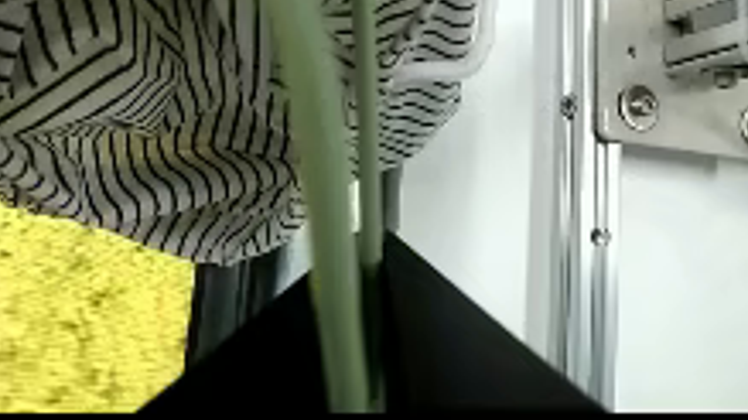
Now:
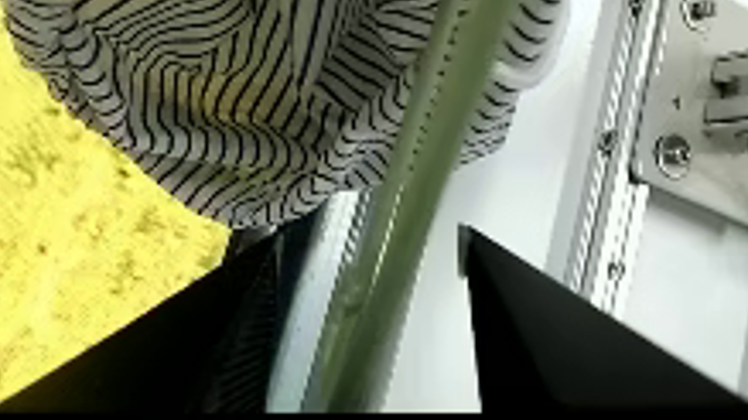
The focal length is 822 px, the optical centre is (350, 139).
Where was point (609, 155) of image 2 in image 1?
[572, 120]
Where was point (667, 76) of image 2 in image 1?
[616, 27]
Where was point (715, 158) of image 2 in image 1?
[685, 99]
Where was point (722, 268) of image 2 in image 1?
[718, 205]
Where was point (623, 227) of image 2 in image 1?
[600, 190]
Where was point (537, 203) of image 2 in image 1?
[508, 186]
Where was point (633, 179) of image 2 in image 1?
[601, 140]
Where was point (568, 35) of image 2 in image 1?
[501, 10]
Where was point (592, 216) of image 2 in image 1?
[568, 186]
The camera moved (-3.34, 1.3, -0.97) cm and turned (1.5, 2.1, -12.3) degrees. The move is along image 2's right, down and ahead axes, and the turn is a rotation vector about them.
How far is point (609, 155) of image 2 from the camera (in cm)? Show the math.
Match in image 1: (572, 120)
Lens distortion: small
Corrected for the turn = (572, 120) rotated by (-1.5, -2.1, 12.3) degrees = (537, 186)
Shift in x = 537 − 609 = -72 px
Pixels from centre = 537 − 350 = 187 px
Depth = (focal length × move right − pixels from centre × move ahead) / shift = (822 × (-3.34) − 187 × (-0.97)) / (-72) = (-2745.48 − (-181.39)) / (-72) = -2564.09 / (-72) = 35.6 cm
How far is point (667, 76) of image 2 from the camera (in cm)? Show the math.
Match in image 1: (616, 27)
Lens distortion: small
Corrected for the turn = (616, 27) rotated by (-1.5, -2.1, 12.3) degrees = (598, 105)
Shift in x = 598 − 667 = -69 px
Pixels from centre = 598 − 350 = 248 px
Depth = (focal length × move right − pixels from centre × move ahead) / shift = (822 × (-3.34) − 248 × (-0.97)) / (-69) = (-2745.48 − (-240.56)) / (-69) = -2504.92 / (-69) = 36.3 cm
